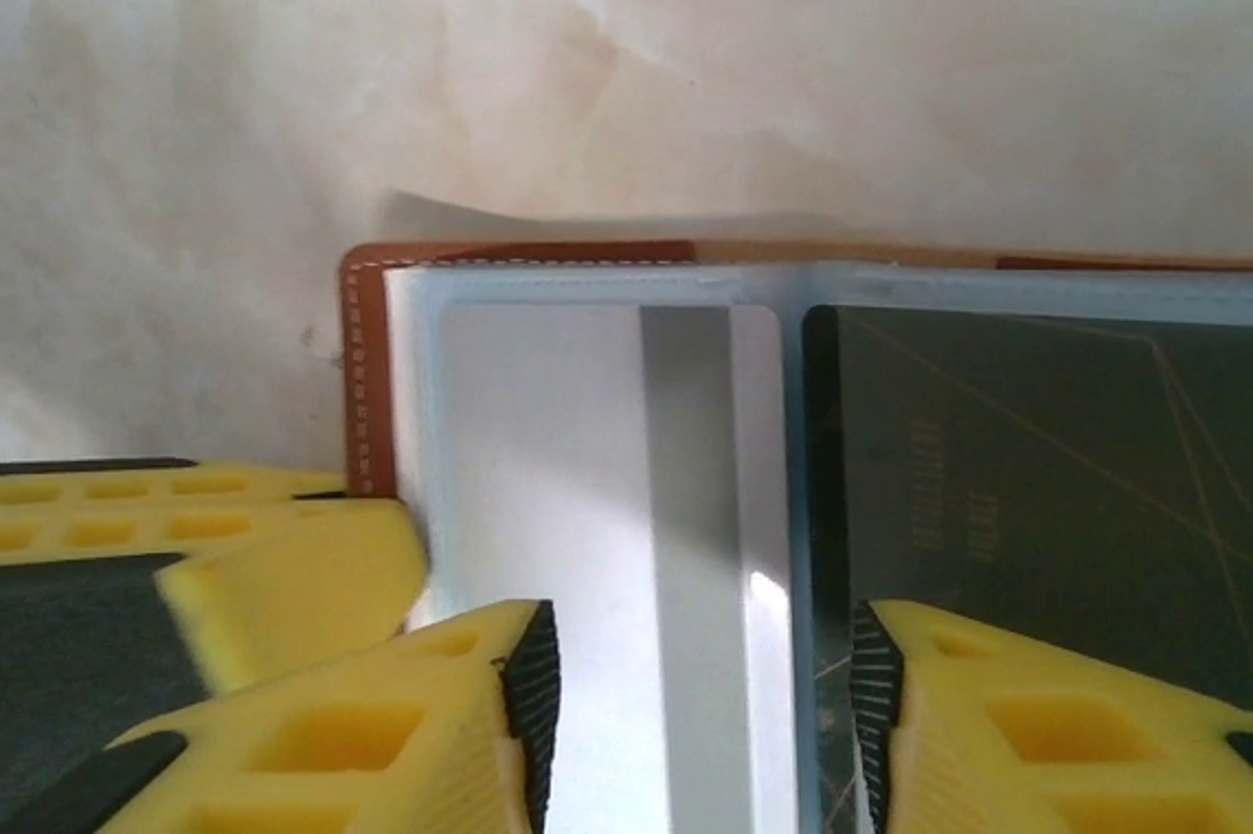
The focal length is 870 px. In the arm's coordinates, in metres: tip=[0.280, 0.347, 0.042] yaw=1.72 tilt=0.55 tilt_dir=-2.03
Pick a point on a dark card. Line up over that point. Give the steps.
Dark card: pixel (1137, 494)
Going straight down, the gripper lands at: (762, 586)
Offset right in the picture ≈ 0.041 m
Offset up in the picture ≈ 0.018 m
Picture right, in the arm's axes = (cos(yaw), sin(yaw)) = (cos(1.72), sin(1.72)) = (-0.149, 0.989)
Picture up, in the arm's axes = (-sin(yaw), cos(yaw)) = (-0.989, -0.149)
Move = offset right · picture right + offset up · picture up = 0.041 · (-0.149, 0.989) + 0.018 · (-0.989, -0.149) = (-0.024, 0.038) m
Goal = tip + move = (0.280, 0.347) + (-0.024, 0.038) = (0.256, 0.385) m
Length of the move = √((-0.024)² + 0.038²) = 0.045 m
Lined up to begin with (within 0.02 m)? 0.045 ≥ 0.02, so no
